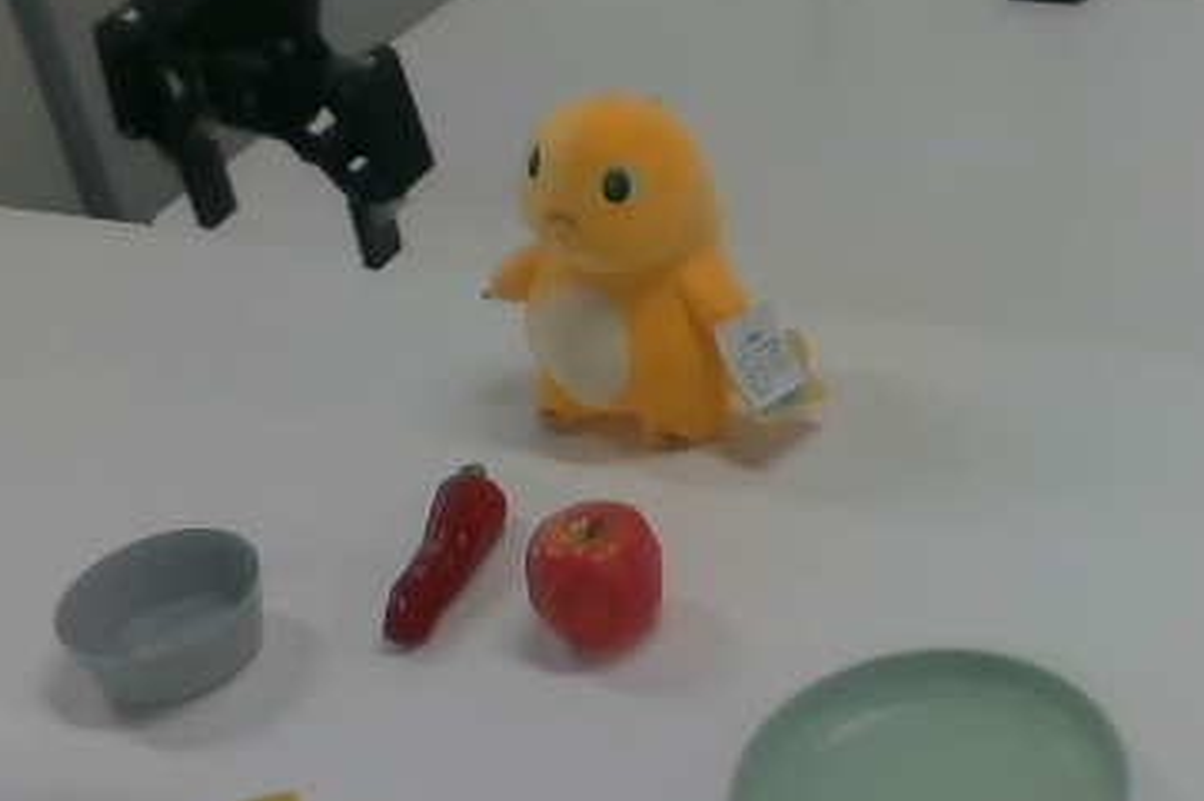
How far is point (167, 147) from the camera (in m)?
0.897
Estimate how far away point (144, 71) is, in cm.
88.4
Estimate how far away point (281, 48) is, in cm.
82.9
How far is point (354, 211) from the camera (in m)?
0.868
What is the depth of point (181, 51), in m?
0.813
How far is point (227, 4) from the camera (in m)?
0.799
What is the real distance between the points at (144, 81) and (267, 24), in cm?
10.5
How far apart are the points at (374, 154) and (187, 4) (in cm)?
9.4
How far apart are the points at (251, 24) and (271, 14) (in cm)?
0.9
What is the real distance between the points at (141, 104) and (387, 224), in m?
0.124
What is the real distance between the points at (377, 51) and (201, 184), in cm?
13.4
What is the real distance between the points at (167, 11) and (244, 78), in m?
0.051
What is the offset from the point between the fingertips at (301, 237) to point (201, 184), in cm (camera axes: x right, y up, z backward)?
-4.4, 2.4, 0.3
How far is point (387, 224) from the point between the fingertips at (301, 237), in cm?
6.0
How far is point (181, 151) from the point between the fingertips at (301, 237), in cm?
6.4
